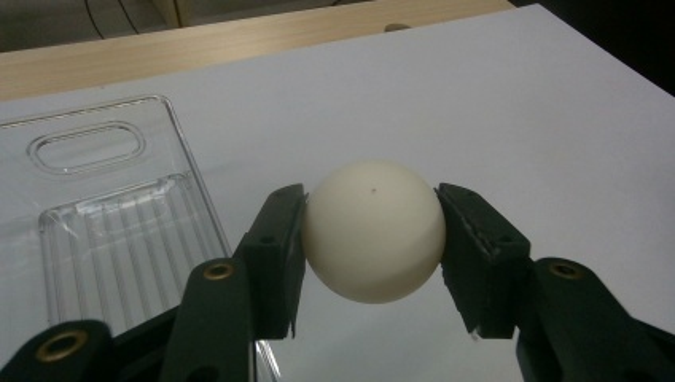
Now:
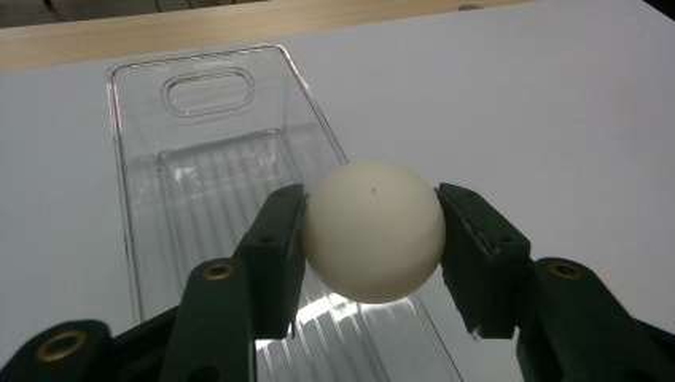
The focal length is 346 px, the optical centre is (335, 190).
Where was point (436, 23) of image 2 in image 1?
[359, 47]
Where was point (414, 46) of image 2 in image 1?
[334, 74]
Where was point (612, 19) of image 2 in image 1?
[530, 37]
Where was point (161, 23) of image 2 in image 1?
[62, 57]
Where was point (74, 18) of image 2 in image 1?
out of view
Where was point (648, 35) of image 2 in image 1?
[563, 53]
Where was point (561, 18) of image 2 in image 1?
[483, 37]
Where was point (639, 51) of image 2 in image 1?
[554, 69]
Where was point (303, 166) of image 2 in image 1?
[206, 214]
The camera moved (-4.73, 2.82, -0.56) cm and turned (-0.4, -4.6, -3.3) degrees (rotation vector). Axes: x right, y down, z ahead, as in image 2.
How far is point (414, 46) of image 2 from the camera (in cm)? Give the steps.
In image 1: (334, 74)
Lens distortion: small
With the camera's turn undone = (334, 74) rotated by (0.4, 4.6, 3.3) degrees = (369, 72)
Shift in x = 369 - 414 = -45 px
Pixels from centre = 369 - 335 = 34 px
Depth = (focal length · move right - pixels from centre · move ahead) / shift = (346 · (-4.73) - 34 · (-0.56)) / (-45) = (-1636.58 - (-19.04)) / (-45) = -1617.54 / (-45) = 35.9 cm
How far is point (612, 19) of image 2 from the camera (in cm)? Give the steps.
In image 1: (530, 37)
Lens distortion: small
With the camera's turn undone = (530, 37) rotated by (0.4, 4.6, 3.3) degrees = (578, 39)
Shift in x = 578 - 612 = -34 px
Pixels from centre = 578 - 335 = 243 px
Depth = (focal length · move right - pixels from centre · move ahead) / shift = (346 · (-4.73) - 243 · (-0.56)) / (-34) = (-1636.58 - (-136.08)) / (-34) = -1500.5 / (-34) = 44.1 cm
